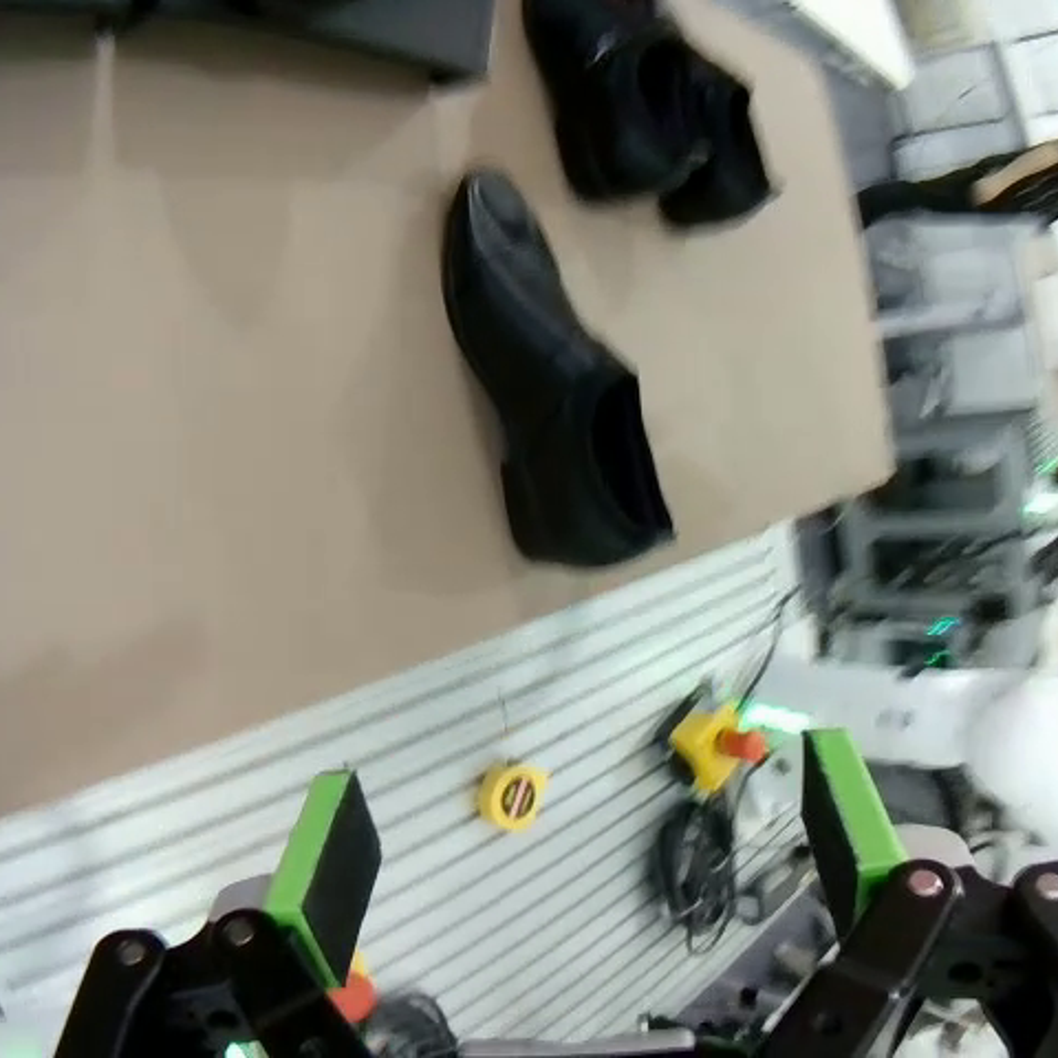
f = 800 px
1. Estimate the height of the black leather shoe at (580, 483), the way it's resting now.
Around 8.7 centimetres.
